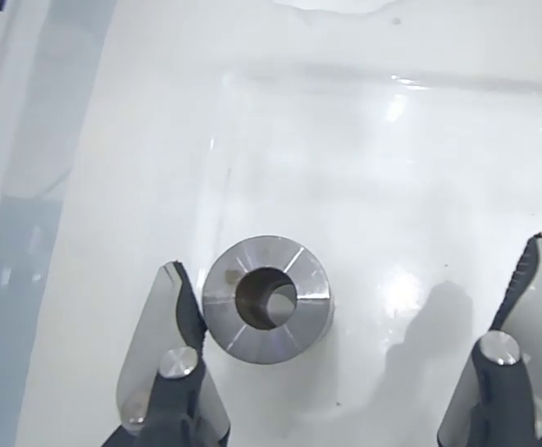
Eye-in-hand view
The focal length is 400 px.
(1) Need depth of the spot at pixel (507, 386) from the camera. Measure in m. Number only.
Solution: 0.07
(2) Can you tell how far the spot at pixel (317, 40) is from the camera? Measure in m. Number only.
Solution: 0.17
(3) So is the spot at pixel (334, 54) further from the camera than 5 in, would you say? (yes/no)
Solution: Yes
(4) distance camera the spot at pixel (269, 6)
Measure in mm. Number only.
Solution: 157
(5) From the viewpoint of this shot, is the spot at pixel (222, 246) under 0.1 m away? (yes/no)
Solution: No
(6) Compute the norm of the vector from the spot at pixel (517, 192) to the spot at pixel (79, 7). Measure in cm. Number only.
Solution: 16
